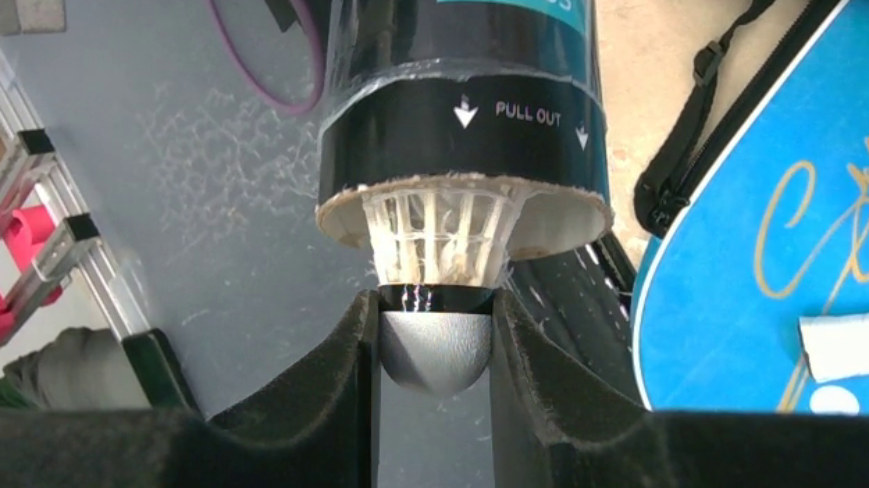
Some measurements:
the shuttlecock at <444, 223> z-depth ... 13 cm
